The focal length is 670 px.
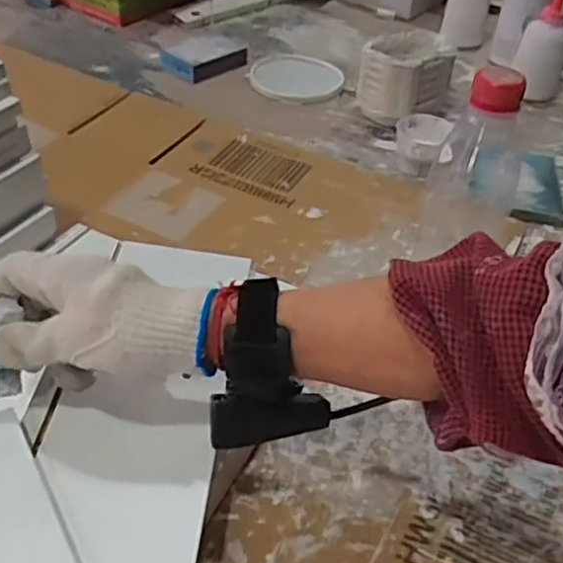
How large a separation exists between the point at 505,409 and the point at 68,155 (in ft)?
1.829

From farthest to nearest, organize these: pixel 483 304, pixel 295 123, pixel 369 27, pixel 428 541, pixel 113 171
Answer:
pixel 369 27
pixel 295 123
pixel 113 171
pixel 428 541
pixel 483 304

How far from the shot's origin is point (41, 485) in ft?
1.202

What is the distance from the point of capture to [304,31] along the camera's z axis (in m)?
1.055

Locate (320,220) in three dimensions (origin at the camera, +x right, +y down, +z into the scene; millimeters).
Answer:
(39, -61, 670)

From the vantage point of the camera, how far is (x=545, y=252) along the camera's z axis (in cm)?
31.4

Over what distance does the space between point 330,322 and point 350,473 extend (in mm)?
154

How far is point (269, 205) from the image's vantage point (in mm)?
678

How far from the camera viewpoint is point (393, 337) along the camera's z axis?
1.127 ft

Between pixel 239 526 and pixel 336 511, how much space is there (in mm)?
63

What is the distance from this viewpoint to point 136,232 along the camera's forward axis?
63.1 centimetres

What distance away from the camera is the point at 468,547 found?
0.422 m

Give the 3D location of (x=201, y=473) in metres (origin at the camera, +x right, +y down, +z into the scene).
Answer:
(-0.048, 0.113, 0.396)

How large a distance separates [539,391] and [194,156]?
0.514 m

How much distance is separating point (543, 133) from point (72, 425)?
0.676 m

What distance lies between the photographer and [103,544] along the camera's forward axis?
0.351m

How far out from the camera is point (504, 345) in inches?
12.14

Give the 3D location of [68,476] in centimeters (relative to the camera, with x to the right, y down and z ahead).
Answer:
(-12.2, 11.1, 38.0)

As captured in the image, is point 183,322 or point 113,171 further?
point 113,171

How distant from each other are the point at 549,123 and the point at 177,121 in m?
0.468

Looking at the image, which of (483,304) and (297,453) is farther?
(297,453)

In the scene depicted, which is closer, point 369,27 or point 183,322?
point 183,322

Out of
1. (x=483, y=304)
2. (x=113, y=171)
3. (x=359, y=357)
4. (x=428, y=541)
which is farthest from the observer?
(x=113, y=171)
